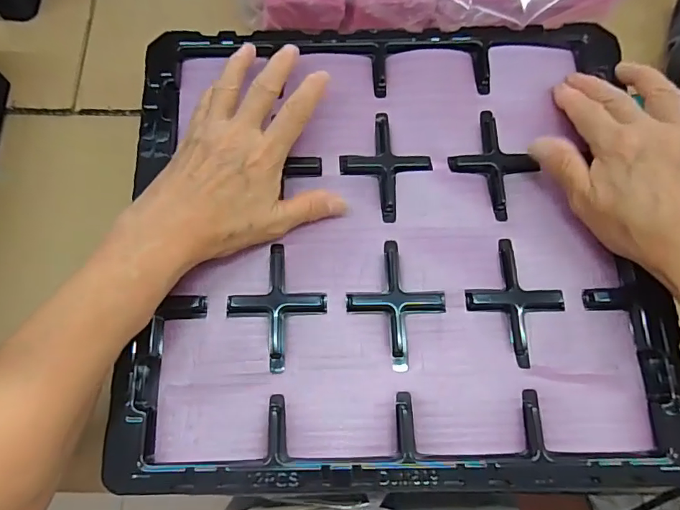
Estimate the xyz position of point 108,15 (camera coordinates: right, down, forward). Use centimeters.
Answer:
(-23.6, -24.3, 46.9)

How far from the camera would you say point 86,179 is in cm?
46.1

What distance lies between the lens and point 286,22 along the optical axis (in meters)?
0.417

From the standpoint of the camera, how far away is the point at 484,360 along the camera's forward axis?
322mm

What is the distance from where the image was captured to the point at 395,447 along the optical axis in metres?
0.301

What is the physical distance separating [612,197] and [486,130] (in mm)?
103

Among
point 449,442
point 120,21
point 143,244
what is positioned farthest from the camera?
point 120,21

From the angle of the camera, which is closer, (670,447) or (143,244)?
(143,244)

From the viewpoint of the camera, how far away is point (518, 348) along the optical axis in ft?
1.064

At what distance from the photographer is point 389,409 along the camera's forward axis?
30.7 cm

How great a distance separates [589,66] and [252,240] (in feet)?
0.995

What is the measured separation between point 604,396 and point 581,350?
0.104ft

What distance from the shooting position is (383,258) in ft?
1.120

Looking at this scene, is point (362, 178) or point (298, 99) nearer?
point (298, 99)

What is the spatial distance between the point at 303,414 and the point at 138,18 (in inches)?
17.15

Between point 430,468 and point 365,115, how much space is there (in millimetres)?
255

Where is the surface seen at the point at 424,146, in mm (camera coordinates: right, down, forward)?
(63, -83, 367)

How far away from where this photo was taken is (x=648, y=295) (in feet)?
1.073

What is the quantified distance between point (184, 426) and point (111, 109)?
12.08 inches

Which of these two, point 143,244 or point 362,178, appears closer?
point 143,244

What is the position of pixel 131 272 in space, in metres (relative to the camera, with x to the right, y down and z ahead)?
(-0.121, 0.010, 0.267)

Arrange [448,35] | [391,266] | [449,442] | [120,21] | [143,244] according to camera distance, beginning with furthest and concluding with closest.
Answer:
[120,21] > [448,35] > [391,266] > [449,442] > [143,244]

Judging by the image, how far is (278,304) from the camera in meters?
0.320
